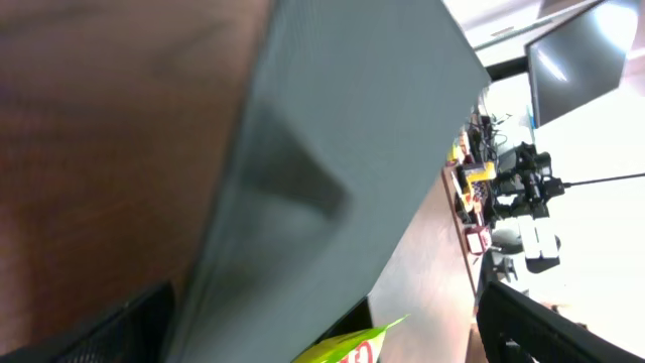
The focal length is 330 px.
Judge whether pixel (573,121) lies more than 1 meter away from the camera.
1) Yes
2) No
1) Yes

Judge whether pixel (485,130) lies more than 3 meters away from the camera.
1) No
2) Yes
1) No

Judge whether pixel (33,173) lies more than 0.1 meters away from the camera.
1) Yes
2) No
1) Yes

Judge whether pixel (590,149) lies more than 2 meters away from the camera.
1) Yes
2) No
1) Yes

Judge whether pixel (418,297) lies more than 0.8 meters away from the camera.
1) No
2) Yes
1) No

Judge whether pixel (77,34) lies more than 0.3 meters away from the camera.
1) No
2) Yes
1) No

